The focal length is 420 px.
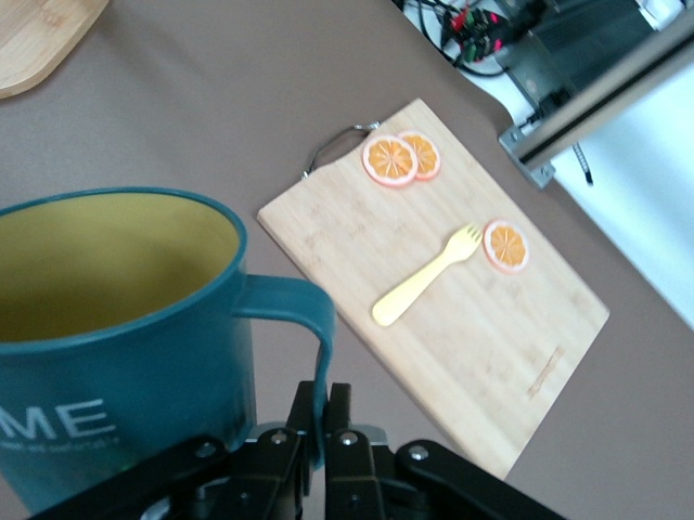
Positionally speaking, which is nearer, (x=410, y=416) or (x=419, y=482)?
(x=419, y=482)

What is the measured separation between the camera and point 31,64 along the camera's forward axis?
0.35 meters

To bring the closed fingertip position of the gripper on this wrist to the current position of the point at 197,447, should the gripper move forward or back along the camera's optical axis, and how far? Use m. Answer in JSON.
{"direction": "back", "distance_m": 0.053}

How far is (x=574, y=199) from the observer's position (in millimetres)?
531

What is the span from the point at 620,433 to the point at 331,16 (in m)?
0.57

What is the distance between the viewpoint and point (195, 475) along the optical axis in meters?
0.10

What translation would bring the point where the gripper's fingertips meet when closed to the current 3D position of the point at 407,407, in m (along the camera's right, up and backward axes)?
(0.063, -0.070, -0.222)

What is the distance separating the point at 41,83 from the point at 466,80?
45.3cm

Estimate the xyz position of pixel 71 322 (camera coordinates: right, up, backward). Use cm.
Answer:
(-9.7, -2.0, -14.5)

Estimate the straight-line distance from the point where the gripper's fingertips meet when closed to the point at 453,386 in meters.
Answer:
0.25

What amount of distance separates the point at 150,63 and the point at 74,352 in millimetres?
404

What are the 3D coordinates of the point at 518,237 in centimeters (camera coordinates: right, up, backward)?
(18.5, 2.9, -45.9)

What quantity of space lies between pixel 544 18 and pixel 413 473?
62.1 cm

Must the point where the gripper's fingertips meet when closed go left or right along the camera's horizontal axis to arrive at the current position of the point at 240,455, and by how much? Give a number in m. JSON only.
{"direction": "left", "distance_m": 0.020}

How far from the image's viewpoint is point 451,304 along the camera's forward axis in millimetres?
412

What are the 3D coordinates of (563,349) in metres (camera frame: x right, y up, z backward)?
(0.224, -0.089, -0.440)

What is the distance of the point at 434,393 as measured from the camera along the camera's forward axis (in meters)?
0.38

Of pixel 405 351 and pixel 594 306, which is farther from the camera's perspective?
pixel 594 306

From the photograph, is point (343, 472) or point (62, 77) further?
point (62, 77)

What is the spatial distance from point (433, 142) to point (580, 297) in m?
0.24

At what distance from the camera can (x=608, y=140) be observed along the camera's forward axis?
23.64 inches

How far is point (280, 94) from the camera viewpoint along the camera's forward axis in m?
0.44

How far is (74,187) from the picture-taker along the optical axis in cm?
34.7

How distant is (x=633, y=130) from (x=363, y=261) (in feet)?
1.69

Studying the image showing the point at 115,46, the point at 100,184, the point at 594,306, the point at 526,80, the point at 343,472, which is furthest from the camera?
the point at 526,80

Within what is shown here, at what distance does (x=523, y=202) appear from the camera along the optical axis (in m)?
0.50

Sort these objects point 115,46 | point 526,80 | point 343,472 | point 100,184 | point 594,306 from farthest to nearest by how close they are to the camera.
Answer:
point 526,80 → point 594,306 → point 115,46 → point 100,184 → point 343,472
